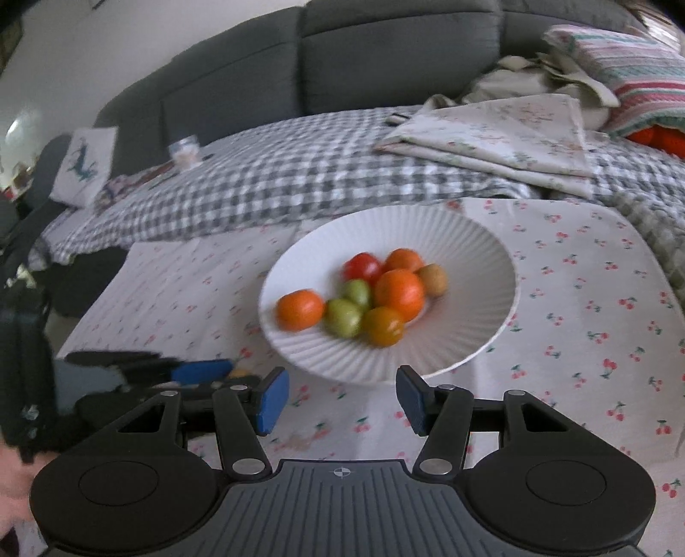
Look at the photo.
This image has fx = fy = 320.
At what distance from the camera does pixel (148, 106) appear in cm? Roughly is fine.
92
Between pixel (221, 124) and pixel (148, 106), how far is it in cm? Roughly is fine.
43
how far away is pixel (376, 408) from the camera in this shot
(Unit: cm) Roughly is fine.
21
